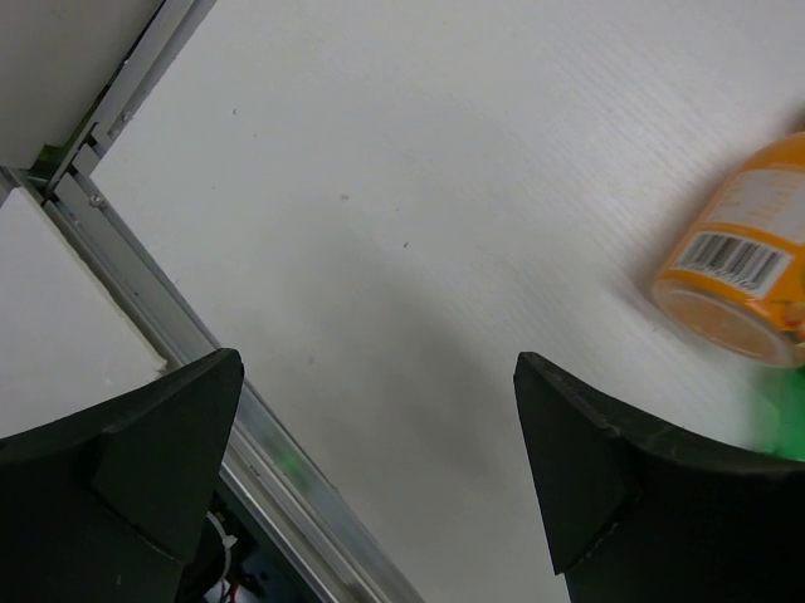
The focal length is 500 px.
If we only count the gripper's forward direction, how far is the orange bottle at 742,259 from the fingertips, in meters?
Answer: Roughly 0.05 m.
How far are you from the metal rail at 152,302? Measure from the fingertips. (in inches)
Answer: About 11 in.
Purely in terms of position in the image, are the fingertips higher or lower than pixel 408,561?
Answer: In the image, the fingertips appear higher than pixel 408,561.
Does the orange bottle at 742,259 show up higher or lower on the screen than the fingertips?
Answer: The orange bottle at 742,259 is higher in the 2D image.
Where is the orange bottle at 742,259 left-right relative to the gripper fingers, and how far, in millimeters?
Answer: Just about 136 mm right.
